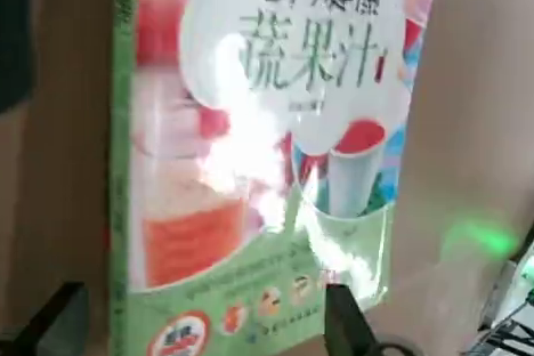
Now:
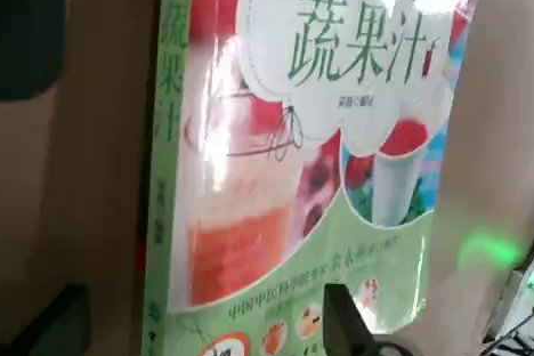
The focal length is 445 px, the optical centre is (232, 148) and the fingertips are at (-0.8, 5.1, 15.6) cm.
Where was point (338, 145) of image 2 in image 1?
[289, 146]
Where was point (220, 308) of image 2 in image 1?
[178, 289]
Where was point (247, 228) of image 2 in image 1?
[199, 220]
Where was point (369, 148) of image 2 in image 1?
[322, 148]
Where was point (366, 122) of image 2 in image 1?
[318, 124]
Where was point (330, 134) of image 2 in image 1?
[280, 136]
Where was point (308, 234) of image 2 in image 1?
[263, 225]
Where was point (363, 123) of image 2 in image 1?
[314, 125]
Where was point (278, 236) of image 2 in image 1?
[232, 227]
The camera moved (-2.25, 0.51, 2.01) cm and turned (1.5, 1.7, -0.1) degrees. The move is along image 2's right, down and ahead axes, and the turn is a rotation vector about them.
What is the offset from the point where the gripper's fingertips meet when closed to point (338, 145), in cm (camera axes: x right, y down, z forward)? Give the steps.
In image 1: (289, 146)
Lens distortion: small
With the camera's turn undone = (289, 146) rotated by (-1.5, -1.7, 0.1) degrees = (276, 158)
Shift in x = 276 - 338 = -62 px
Pixels from centre = 276 - 232 = 44 px
Depth = (focal length * move right - pixels from centre * move ahead) / shift = (445 * (-2.25) - 44 * 2.01) / (-62) = (-1001.25 - 88.44) / (-62) = -1089.69 / (-62) = 17.6 cm
Right of the camera = (x - centre x) * depth / focal length = (338 - 232) * 17.6 / 445 = 4.2 cm
Down from the camera = (y - centre y) * depth / focal length = (145 - 148) * 17.6 / 445 = -0.1 cm
Offset = (right, down, depth) - fingertips = (4.2, -0.1, 17.6) - (-0.8, 5.1, 15.6) = (5.0, -5.2, 2.0) cm
If I closed now, would that point be between the fingertips? no
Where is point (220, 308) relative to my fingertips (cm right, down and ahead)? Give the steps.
In image 1: (178, 289)
Lens distortion: small
With the camera's turn undone = (178, 289) rotated by (-1.5, -1.7, 0.1) degrees = (164, 302)
Shift in x = 164 - 220 = -56 px
Pixels from centre = 164 - 232 = -68 px
Depth = (focal length * move right - pixels from centre * move ahead) / shift = (445 * (-2.25) - (-68) * 2.01) / (-56) = (-1001.25 - (-136.68)) / (-56) = -864.57 / (-56) = 15.4 cm
Right of the camera = (x - centre x) * depth / focal length = (220 - 232) * 15.4 / 445 = -0.4 cm
Down from the camera = (y - centre y) * depth / focal length = (308 - 148) * 15.4 / 445 = 5.5 cm
Offset = (right, down, depth) - fingertips = (-0.4, 5.5, 15.4) - (-0.8, 5.1, 15.6) = (0.4, 0.4, -0.2) cm
If I closed now, would that point be between the fingertips? yes
